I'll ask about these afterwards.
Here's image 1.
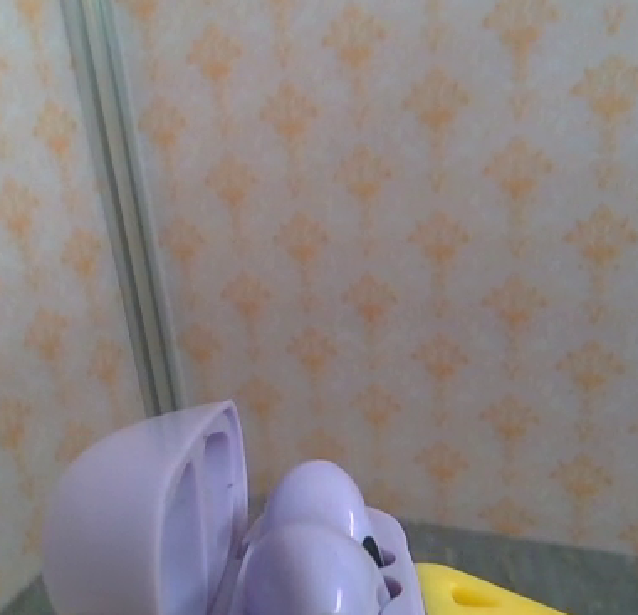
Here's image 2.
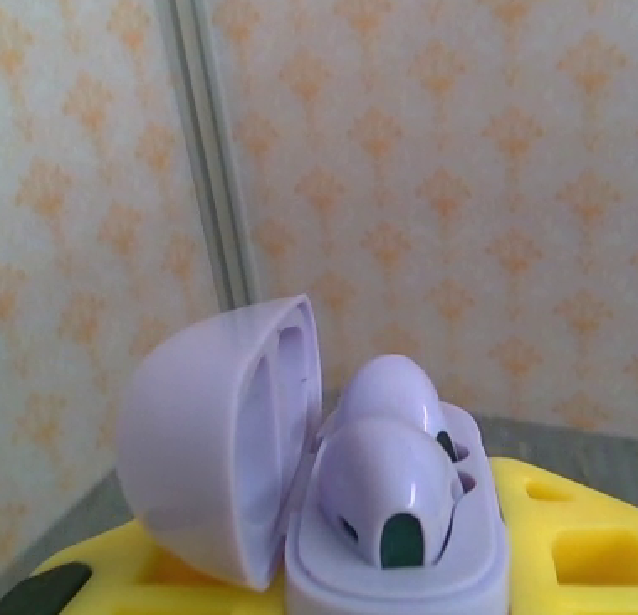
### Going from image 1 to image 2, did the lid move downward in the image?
No

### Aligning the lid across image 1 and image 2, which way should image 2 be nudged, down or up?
Down

